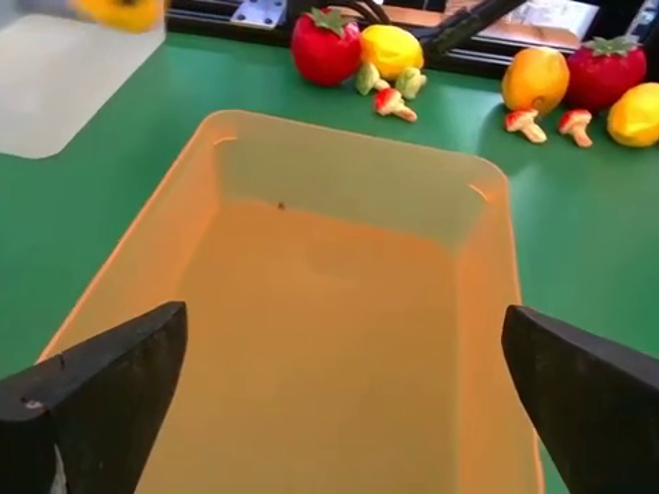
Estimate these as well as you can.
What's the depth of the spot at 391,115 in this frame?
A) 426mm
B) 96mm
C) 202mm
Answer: A)
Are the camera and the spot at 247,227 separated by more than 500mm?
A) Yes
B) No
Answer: B)
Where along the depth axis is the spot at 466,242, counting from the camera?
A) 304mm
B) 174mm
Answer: A)
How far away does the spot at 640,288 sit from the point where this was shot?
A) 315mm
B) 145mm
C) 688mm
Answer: A)
